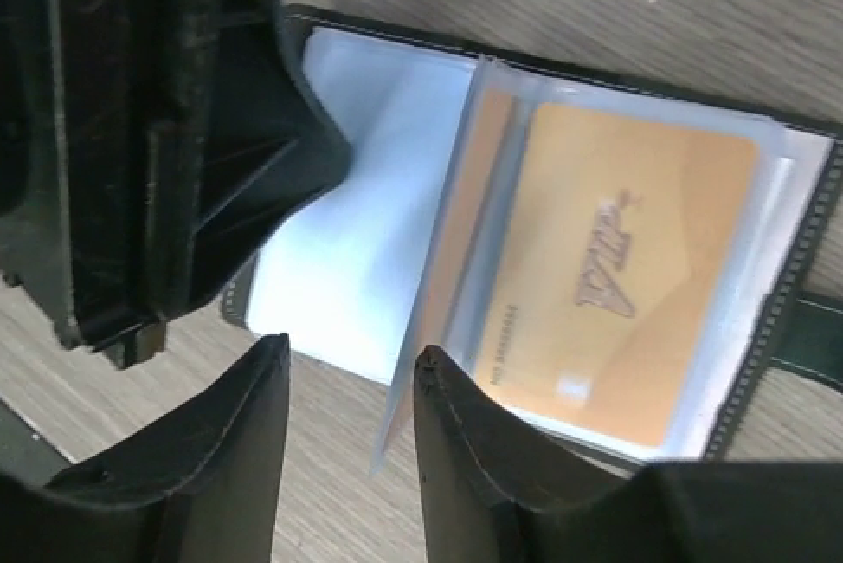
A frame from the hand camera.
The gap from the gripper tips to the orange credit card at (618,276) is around 8 cm.
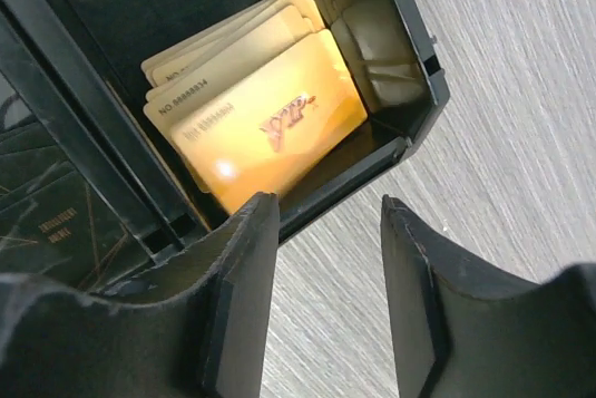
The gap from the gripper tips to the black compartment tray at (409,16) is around 8 cm.
